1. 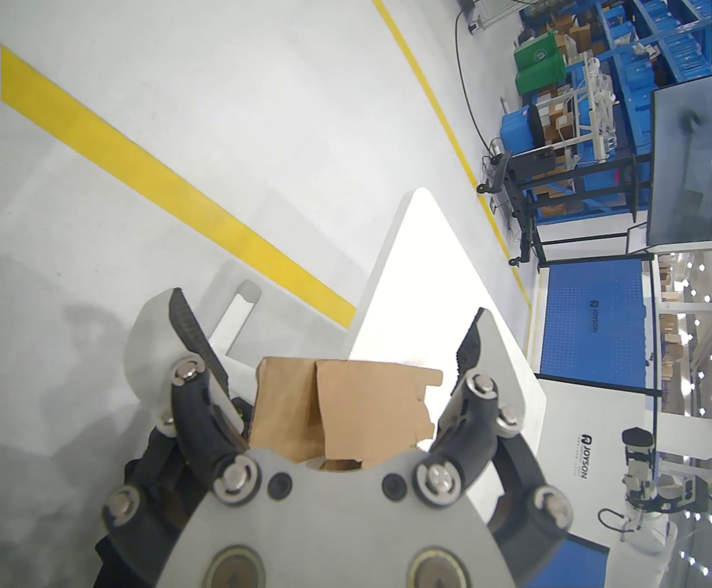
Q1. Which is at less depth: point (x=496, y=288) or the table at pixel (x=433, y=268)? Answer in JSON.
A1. {"result": "table at pixel (x=433, y=268)"}

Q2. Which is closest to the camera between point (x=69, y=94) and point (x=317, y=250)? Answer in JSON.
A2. {"result": "point (x=69, y=94)"}

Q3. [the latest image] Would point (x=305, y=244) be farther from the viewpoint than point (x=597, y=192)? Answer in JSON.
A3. {"result": false}

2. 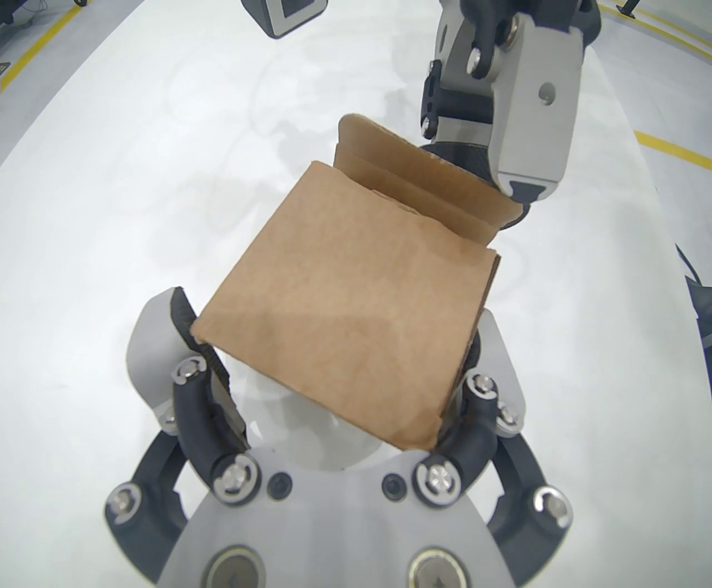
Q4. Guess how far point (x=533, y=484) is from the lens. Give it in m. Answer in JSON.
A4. {"result_m": 0.07}

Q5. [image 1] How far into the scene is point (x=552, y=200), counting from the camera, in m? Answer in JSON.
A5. {"result_m": 2.36}

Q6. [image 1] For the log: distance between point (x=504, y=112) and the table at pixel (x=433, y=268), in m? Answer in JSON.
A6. {"result_m": 3.43}

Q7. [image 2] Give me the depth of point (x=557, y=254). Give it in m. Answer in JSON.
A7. {"result_m": 0.21}

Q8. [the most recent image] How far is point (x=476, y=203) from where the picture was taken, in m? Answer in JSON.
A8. {"result_m": 0.09}

